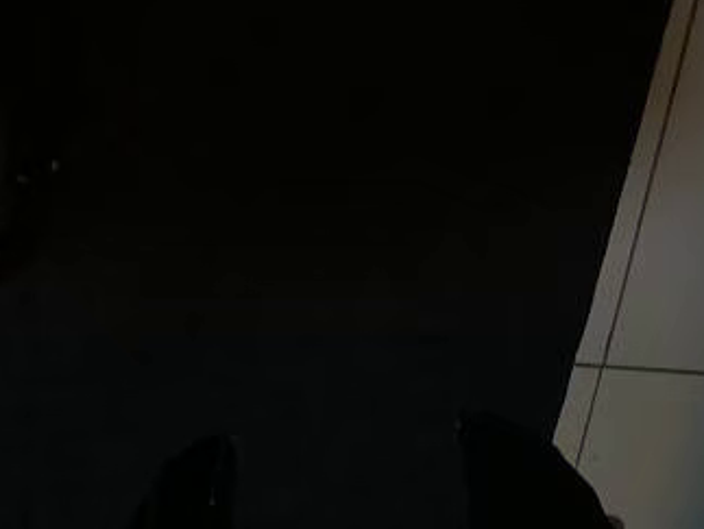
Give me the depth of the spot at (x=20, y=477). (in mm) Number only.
650
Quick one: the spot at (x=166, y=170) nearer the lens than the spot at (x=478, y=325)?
Yes.
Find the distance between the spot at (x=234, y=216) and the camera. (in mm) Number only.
636
